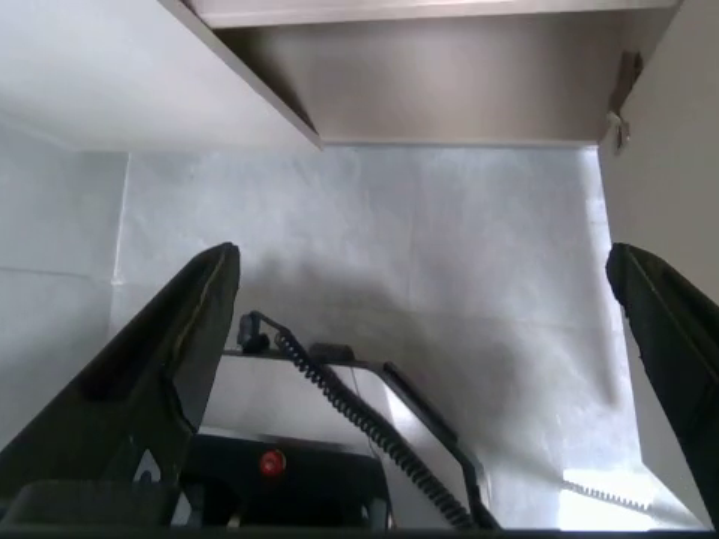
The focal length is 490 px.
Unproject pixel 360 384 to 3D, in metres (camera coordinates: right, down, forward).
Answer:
(0.002, 0.125, 0.537)

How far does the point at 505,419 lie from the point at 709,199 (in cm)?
50.3

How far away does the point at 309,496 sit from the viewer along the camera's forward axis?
54.8 centimetres

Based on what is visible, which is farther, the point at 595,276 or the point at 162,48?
the point at 595,276

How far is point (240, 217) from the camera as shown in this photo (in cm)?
85.9

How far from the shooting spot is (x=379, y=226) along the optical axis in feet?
2.583

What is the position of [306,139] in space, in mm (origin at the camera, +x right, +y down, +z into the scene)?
(-70, -174, 664)

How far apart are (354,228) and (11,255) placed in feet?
1.664

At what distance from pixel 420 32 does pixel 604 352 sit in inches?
20.32

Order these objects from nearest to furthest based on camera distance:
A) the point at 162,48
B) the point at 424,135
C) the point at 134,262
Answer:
1. the point at 162,48
2. the point at 424,135
3. the point at 134,262

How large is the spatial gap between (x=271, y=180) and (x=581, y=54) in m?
0.509

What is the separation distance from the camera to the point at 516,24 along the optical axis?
0.626 meters

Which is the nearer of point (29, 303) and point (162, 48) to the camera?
point (162, 48)

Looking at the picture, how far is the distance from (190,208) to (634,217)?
71.0 cm

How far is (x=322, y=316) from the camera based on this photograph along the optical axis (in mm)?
807

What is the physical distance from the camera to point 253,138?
67.6 cm

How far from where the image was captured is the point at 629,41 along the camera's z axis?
0.481 m

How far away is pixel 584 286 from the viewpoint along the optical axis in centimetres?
68.7

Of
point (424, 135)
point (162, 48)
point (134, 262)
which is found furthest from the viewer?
point (134, 262)

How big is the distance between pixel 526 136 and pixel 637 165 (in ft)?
0.662

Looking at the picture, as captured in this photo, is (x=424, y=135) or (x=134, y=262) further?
(x=134, y=262)

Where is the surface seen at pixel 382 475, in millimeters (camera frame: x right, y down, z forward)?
(26, 221, 525)

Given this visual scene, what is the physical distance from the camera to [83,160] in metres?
0.840
